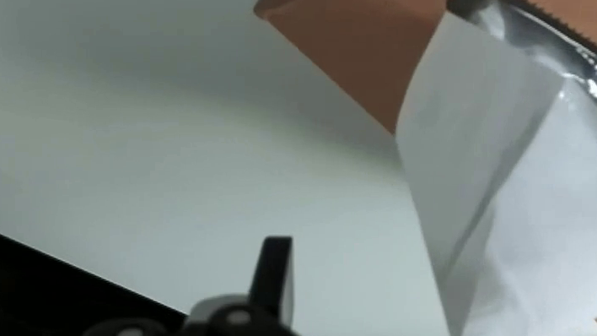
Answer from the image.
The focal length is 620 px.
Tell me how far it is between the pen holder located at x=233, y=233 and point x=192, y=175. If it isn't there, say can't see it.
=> can't see it
Based on this photo, what's the distance between point x=188, y=62 and point x=116, y=28?
=> Around 0.047m
Taking depth into account, what's the distance between point x=578, y=316 and point x=270, y=279?
=> Around 0.124m
